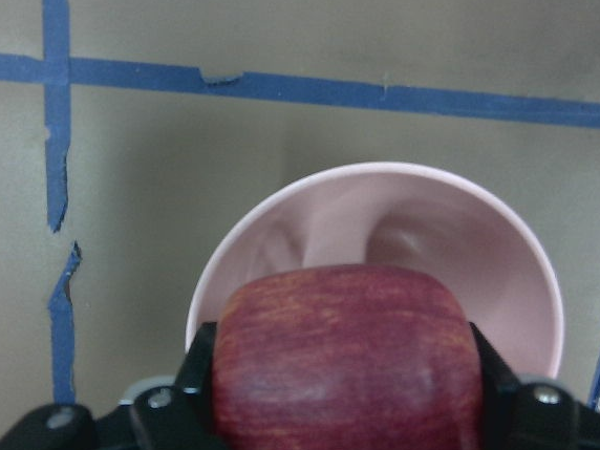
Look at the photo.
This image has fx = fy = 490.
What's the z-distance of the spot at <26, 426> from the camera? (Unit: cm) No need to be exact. 10 cm
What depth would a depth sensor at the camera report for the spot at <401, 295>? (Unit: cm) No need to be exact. 12 cm
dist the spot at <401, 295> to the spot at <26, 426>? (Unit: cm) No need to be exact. 9 cm
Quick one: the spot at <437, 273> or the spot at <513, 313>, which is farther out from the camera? The spot at <437, 273>
